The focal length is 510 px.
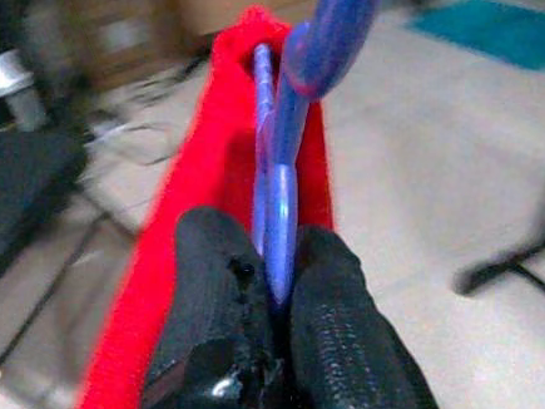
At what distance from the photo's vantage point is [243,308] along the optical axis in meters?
0.07

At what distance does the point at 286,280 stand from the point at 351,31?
0.119 feet

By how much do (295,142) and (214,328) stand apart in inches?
1.35

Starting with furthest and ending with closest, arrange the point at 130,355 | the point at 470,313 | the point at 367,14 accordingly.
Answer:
1. the point at 470,313
2. the point at 130,355
3. the point at 367,14

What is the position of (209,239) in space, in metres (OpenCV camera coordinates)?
(-0.010, 0.005, 0.080)

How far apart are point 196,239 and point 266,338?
23 millimetres

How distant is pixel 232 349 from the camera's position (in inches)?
2.36

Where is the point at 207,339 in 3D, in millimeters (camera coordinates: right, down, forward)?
(-8, 16, 61)

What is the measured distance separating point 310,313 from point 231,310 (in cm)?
1.1

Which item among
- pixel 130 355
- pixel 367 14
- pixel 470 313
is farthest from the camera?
pixel 470 313

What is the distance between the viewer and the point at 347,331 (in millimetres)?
63

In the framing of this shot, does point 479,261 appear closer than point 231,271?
No

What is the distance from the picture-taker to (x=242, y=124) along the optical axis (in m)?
0.14

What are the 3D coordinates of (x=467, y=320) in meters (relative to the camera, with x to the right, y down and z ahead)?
(0.346, 0.207, 0.938)

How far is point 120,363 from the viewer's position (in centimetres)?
9.4

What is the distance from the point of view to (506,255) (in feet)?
3.39

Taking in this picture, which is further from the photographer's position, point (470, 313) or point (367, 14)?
point (470, 313)

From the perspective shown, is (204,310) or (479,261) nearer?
(204,310)

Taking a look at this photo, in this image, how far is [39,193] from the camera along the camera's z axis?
31.52 inches

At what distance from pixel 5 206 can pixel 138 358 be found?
2.645 feet

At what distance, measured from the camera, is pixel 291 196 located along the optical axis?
8.4 cm

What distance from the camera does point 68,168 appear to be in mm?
842

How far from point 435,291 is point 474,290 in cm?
6.8
